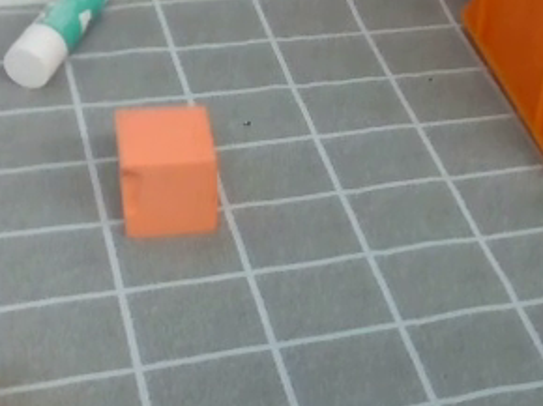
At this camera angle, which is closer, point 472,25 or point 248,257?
point 248,257

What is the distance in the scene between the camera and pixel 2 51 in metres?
0.56

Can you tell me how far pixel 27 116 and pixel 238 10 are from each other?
0.13 meters

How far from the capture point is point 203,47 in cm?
56.9

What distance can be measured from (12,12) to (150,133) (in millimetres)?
169

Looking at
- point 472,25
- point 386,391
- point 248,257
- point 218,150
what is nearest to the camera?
point 386,391

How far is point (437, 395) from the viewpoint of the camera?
398 millimetres

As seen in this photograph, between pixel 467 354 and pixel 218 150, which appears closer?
pixel 467 354

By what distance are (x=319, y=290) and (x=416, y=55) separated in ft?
0.59

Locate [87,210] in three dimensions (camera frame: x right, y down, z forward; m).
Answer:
(-0.074, 0.004, 0.473)

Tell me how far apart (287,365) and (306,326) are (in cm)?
2.2

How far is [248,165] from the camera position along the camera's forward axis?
0.50m

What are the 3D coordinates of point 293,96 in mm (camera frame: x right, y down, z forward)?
(10, -50, 540)

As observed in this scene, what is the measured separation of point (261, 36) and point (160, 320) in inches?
7.98

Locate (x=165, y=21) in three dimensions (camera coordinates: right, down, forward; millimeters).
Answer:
(-52, -90, 586)

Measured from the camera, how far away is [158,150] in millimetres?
444

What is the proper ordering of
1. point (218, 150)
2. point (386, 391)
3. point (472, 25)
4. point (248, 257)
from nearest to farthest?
point (386, 391)
point (248, 257)
point (218, 150)
point (472, 25)

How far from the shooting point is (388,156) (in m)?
0.51

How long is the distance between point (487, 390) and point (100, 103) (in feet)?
0.76

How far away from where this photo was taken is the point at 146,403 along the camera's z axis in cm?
39.5

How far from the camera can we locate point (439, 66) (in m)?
0.56

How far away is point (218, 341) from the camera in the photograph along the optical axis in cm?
41.8
